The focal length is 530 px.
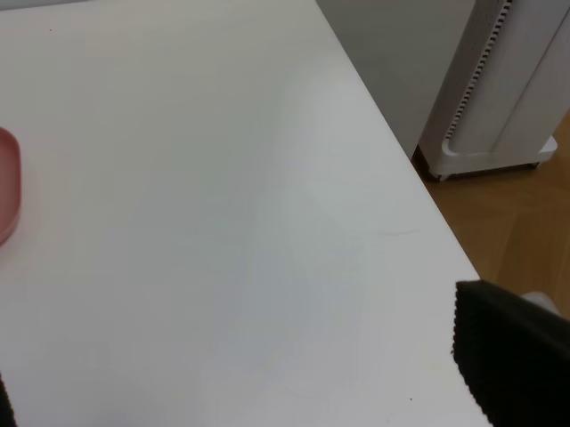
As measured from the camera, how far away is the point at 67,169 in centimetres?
45.9

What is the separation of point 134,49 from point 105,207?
7.69 inches

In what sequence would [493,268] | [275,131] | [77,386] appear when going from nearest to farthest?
[77,386], [275,131], [493,268]

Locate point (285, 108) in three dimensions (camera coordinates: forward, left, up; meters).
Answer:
(0.508, -0.003, 0.103)

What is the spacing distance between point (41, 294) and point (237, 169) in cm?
18.2

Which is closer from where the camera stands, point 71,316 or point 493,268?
point 71,316

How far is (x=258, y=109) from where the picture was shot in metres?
0.51

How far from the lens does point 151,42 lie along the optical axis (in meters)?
0.55

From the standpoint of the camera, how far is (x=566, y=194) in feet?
4.95

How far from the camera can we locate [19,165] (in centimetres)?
44.6

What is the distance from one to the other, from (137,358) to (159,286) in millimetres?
56

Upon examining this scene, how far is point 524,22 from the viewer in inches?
41.03

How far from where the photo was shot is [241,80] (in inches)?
20.74

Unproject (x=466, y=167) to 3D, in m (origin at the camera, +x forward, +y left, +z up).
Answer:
(1.440, -0.490, 0.131)

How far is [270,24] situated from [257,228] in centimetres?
26.0

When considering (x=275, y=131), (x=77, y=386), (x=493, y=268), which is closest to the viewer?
(x=77, y=386)

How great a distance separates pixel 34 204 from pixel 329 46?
1.063 ft

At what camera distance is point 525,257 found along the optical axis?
54.58 inches

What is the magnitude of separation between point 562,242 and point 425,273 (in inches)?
46.58

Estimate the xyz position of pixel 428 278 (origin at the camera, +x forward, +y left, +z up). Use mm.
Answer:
(408, -111, -47)

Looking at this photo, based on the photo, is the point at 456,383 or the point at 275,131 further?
the point at 275,131

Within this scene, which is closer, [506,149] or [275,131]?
[275,131]

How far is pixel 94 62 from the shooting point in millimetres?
533
